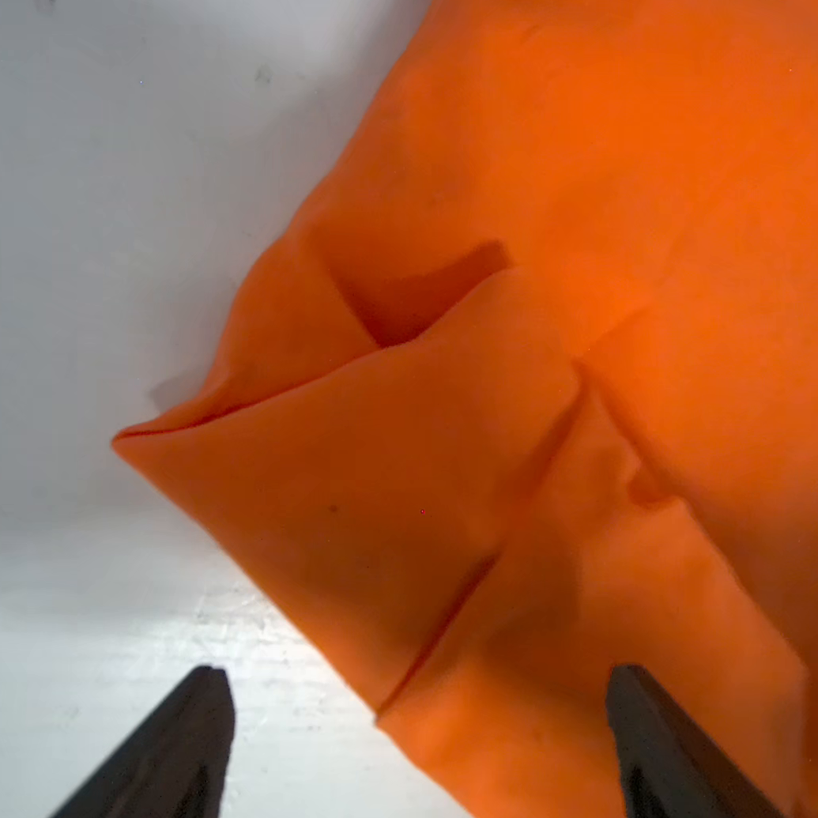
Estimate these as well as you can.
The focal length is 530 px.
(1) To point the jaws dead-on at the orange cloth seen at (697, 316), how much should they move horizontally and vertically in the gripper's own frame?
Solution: right 3.3in, up 1.3in
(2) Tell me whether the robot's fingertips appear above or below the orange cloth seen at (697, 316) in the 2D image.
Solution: below
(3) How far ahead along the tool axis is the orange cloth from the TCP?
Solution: 3.6in
